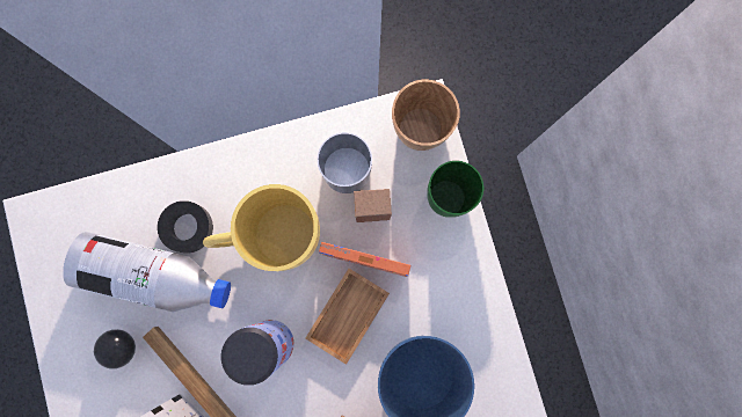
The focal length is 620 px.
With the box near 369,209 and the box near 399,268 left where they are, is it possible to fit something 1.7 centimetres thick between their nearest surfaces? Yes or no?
yes
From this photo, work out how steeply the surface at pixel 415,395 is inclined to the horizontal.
0°
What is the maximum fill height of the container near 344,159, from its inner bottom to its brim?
6.2 centimetres
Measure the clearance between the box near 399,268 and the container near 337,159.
6.2 centimetres
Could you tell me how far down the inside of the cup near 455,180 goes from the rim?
8.0 centimetres
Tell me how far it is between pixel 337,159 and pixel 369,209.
9.6 centimetres
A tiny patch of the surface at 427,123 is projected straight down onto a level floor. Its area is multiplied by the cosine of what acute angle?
0°
